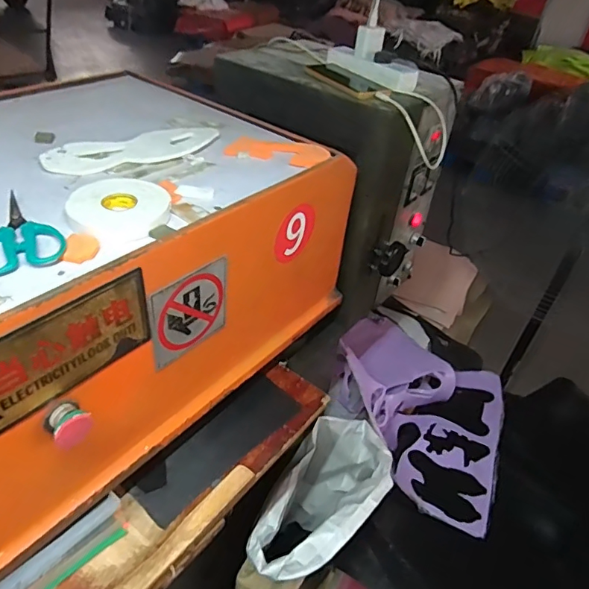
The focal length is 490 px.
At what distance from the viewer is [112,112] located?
0.819 m

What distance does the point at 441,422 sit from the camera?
1.398 metres

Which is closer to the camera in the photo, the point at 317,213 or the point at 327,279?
the point at 317,213

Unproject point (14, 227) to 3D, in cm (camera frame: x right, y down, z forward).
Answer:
(-31.4, -7.6, 54.9)

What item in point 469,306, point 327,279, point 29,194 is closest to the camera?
point 29,194

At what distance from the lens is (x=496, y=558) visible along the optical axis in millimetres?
1291

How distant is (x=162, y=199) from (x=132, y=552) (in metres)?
0.467

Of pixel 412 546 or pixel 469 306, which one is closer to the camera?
pixel 412 546

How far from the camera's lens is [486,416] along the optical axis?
57.50 inches

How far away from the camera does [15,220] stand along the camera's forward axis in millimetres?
556

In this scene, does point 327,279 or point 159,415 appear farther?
point 327,279

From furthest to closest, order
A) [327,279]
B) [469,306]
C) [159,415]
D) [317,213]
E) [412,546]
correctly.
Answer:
[469,306]
[412,546]
[327,279]
[317,213]
[159,415]

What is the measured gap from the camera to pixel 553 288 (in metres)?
1.510

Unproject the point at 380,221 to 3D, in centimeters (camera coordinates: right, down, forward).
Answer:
(16.4, -14.0, 93.4)

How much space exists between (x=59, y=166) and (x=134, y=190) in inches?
5.75

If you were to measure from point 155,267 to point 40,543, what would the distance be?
1.197ft

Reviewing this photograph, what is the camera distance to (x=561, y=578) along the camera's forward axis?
1.169m

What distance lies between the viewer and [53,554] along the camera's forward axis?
60.5cm

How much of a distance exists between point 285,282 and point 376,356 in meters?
0.794

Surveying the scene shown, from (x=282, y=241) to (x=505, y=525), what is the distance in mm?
1087

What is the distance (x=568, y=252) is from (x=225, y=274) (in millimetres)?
1149

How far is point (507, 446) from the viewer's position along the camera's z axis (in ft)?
4.683

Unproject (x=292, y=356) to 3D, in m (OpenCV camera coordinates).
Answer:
(-0.004, 0.123, 0.975)
